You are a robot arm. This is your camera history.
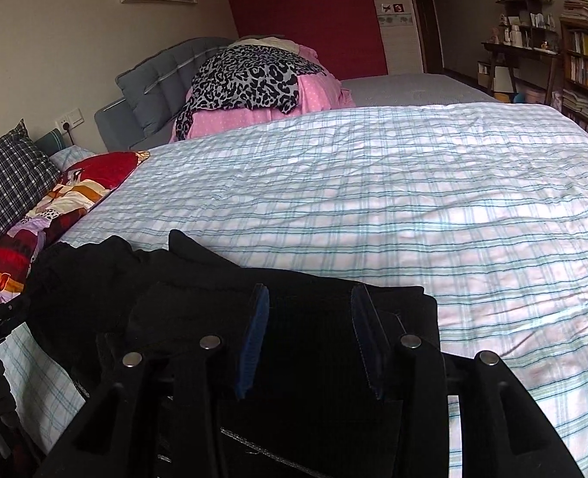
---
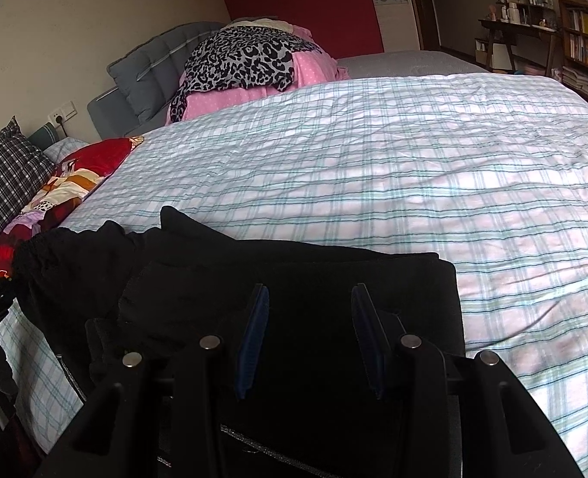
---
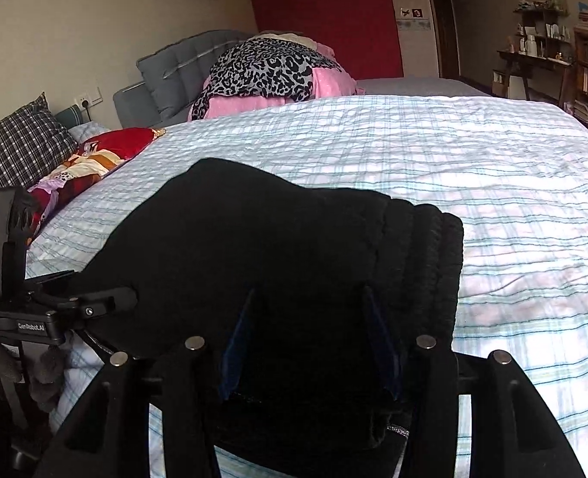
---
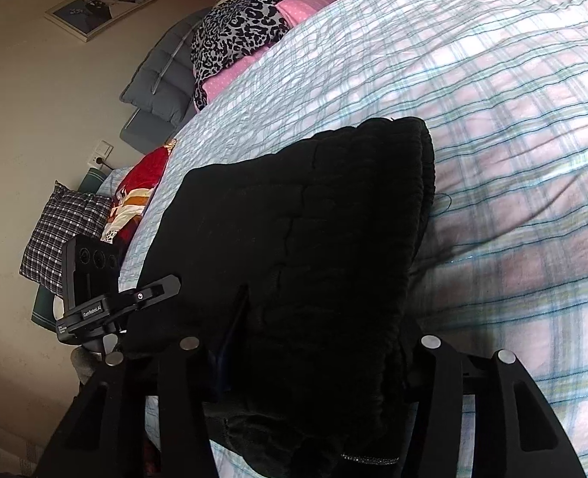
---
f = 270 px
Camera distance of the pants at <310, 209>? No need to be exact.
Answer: Around 11 cm
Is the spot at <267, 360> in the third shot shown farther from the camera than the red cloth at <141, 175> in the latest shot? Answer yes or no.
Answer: No
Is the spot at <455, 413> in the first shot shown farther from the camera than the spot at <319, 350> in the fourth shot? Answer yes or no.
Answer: Yes
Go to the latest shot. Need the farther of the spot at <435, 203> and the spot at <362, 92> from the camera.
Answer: The spot at <362, 92>
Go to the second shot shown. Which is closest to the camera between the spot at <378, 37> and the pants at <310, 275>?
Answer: The pants at <310, 275>
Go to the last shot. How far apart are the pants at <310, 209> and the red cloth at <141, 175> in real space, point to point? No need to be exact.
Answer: Around 87 cm
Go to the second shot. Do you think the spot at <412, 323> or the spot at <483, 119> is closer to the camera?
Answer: The spot at <412, 323>
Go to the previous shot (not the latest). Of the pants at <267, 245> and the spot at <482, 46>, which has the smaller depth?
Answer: The pants at <267, 245>
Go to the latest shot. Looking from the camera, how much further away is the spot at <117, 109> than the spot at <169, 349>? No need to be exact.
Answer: Around 117 cm
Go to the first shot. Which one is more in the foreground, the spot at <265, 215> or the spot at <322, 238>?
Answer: The spot at <322, 238>
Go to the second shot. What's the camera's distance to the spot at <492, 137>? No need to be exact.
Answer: Around 29 cm
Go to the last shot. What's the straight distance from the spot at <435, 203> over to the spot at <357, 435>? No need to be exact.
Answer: Around 12 cm
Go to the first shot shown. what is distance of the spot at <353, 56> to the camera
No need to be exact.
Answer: Around 267 cm
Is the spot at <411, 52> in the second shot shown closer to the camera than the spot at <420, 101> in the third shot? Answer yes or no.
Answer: No
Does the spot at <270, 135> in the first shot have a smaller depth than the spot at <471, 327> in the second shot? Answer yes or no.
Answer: No
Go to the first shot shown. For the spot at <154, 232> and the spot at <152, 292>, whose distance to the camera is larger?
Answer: The spot at <154, 232>
